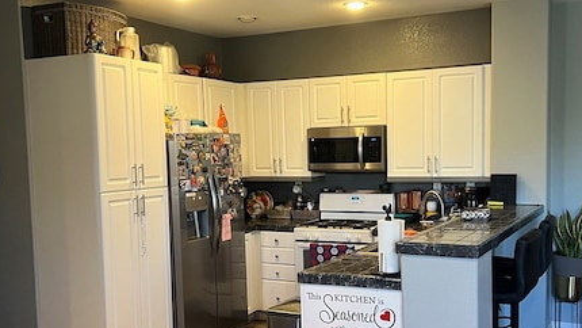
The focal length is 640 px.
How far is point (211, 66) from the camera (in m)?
5.707
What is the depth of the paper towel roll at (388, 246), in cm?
320.1
